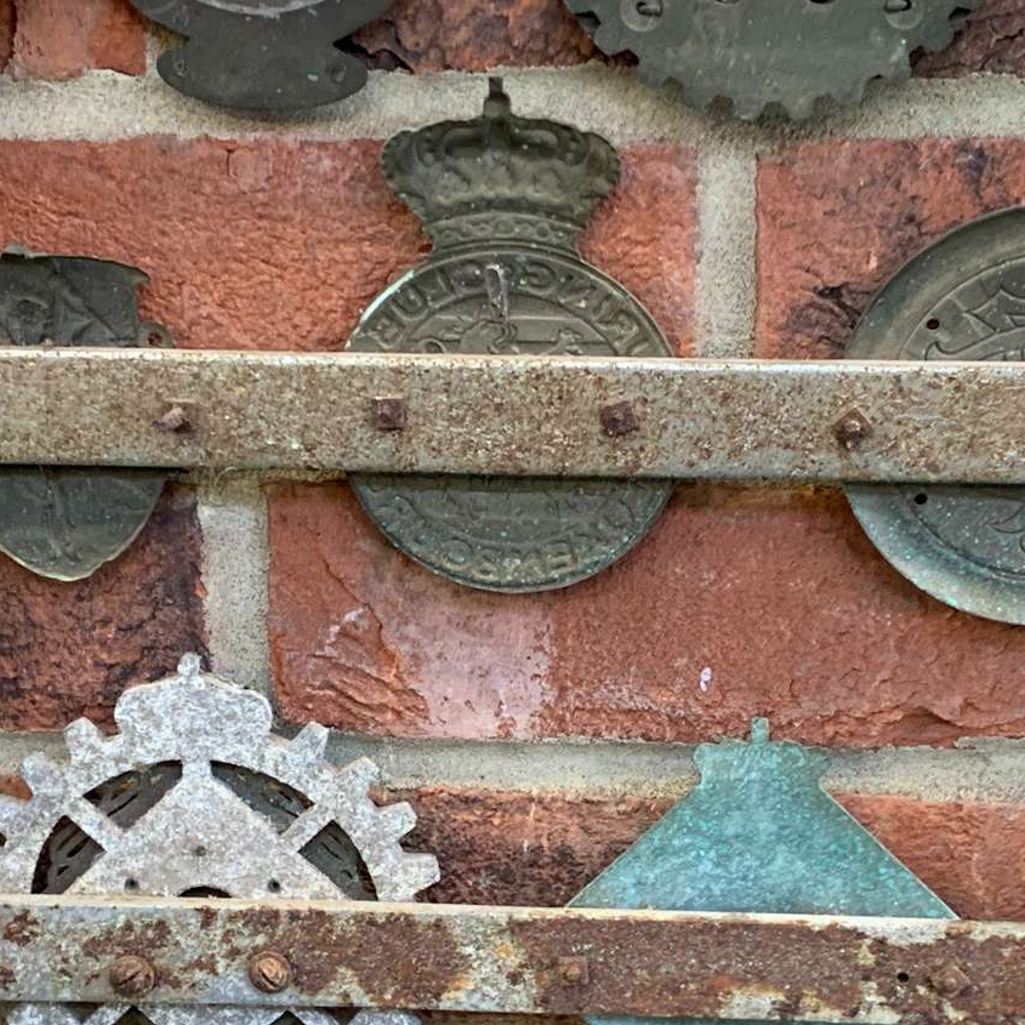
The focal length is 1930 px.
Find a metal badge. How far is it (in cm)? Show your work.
Pixel: (508, 309)
Edge pixels: (495, 79), (519, 590)
Apparent size = sqrt((519 - 495)^2 + (590 - 79)^2) = 512 px
Physical size ≈ 10.7 cm
Depth = focal length * physical size / apparent size = 1930 * 10.7 / 512 = 40.3 cm
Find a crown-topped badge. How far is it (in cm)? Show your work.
Pixel: (501, 175)
Edge pixels: (385, 171), (619, 181)
Apparent size = sqrt((619 - 385)^2 + (181 - 171)^2) = 234 px
Physical size ≈ 4.9 cm
Depth = focal length * physical size / apparent size = 1930 * 4.9 / 234 = 40.4 cm
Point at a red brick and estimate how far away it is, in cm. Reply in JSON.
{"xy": [710, 638], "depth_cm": 42.9}
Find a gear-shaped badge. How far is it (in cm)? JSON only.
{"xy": [205, 844], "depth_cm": 42.9}
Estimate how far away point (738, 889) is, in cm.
42.9
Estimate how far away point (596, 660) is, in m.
0.432
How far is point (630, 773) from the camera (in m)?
0.440
